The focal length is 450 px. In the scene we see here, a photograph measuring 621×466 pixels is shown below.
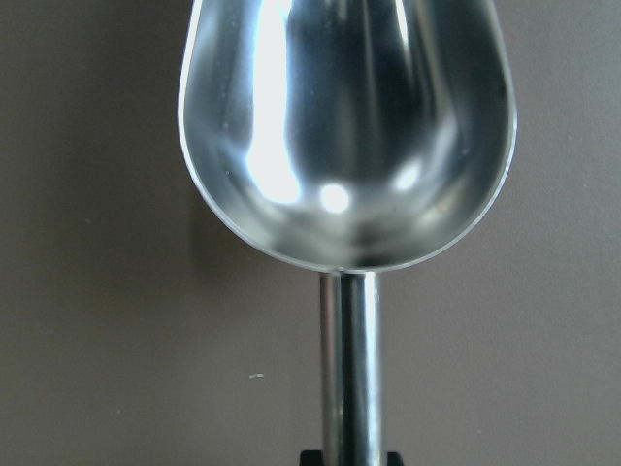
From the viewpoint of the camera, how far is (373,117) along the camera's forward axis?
12.7 centimetres

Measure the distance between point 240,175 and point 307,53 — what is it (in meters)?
0.039

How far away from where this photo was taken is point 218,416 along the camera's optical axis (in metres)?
0.183

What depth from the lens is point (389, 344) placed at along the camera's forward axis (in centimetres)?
18.3

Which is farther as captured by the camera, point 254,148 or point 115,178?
point 115,178

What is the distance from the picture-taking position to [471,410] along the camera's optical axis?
18.6cm

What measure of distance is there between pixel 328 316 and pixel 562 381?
0.135 m

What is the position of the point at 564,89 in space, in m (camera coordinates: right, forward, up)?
(0.100, 0.178, 0.056)

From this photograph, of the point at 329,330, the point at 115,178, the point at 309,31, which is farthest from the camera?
the point at 115,178

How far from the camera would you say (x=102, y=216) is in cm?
17.6

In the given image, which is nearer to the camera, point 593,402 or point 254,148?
point 254,148

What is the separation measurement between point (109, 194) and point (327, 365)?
0.387ft

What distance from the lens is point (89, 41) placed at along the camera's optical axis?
17.2 centimetres

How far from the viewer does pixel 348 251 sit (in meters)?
0.115

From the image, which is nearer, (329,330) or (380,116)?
(329,330)

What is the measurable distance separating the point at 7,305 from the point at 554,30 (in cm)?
24.2

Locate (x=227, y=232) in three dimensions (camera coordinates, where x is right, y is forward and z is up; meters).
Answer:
(-0.033, 0.178, 0.000)

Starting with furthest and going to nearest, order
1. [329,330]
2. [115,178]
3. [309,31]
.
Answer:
[115,178] → [309,31] → [329,330]

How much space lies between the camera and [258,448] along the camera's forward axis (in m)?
0.185

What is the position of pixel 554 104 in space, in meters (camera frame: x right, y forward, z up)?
(0.097, 0.178, 0.051)

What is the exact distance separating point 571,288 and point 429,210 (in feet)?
0.331

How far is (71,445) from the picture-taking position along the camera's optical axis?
0.599 feet

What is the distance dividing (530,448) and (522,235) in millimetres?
90
